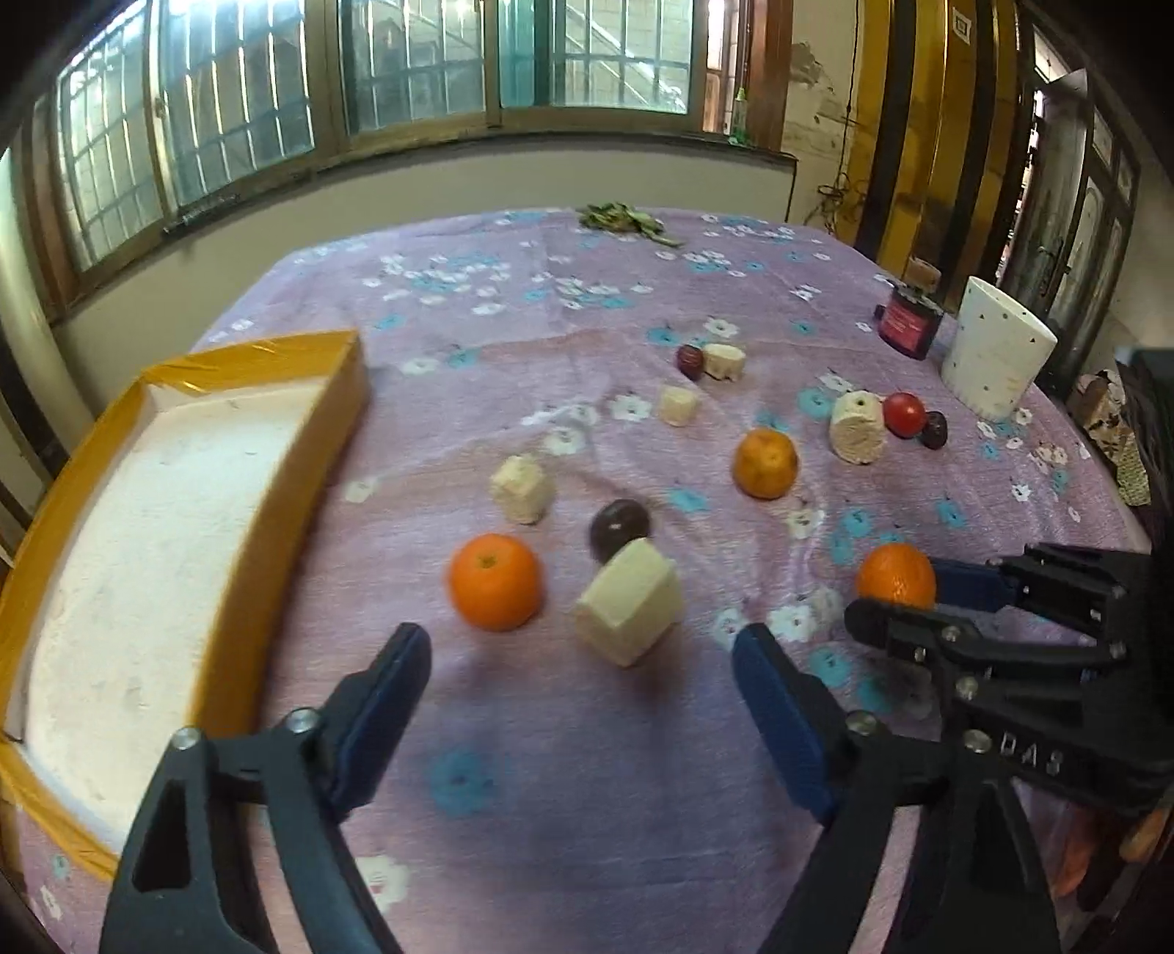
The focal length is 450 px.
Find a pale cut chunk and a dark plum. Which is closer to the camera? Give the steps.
Pale cut chunk: at (628, 601), depth ≈ 14.0 cm
Dark plum: at (621, 524), depth ≈ 17.0 cm
Comparison: 14.0 < 17.0
Closer to the camera: pale cut chunk
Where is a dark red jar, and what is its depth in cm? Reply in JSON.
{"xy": [908, 321], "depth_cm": 29.9}
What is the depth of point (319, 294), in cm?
37.1
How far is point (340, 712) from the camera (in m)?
0.070
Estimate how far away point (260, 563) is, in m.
0.143
